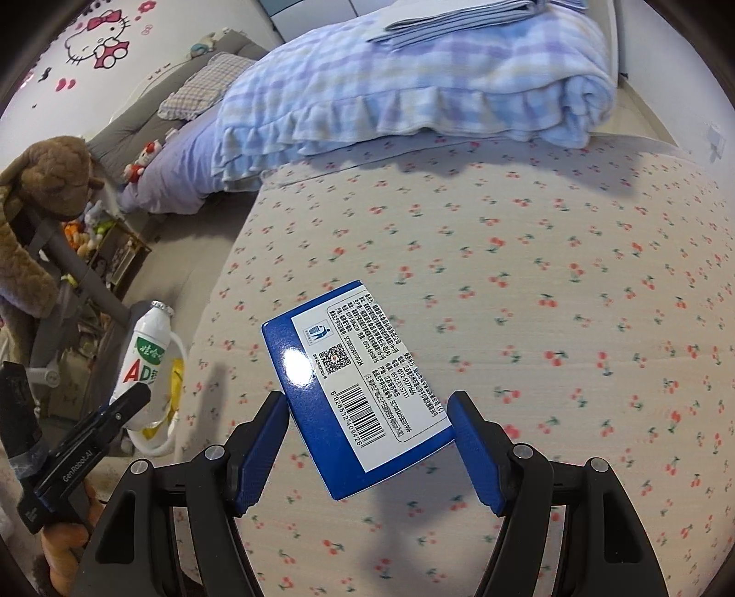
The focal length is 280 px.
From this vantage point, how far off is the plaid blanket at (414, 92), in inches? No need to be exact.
About 9 inches

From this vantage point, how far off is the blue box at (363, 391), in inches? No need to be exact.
About 4 inches

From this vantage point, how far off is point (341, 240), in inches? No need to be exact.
About 11 inches

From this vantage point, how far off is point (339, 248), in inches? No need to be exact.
About 11 inches

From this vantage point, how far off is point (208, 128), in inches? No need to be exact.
About 22 inches

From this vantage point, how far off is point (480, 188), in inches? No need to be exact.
About 10 inches

